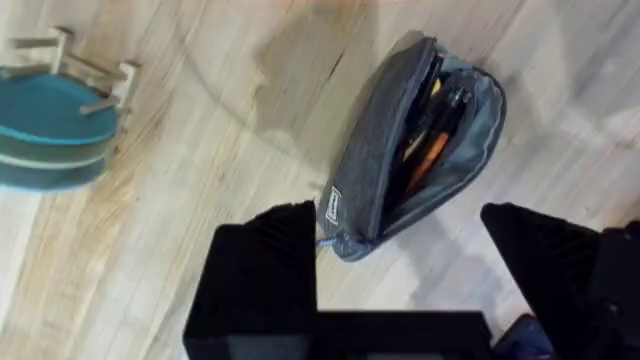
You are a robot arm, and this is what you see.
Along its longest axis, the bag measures 19.9 cm.
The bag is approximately 12.3 cm in width.
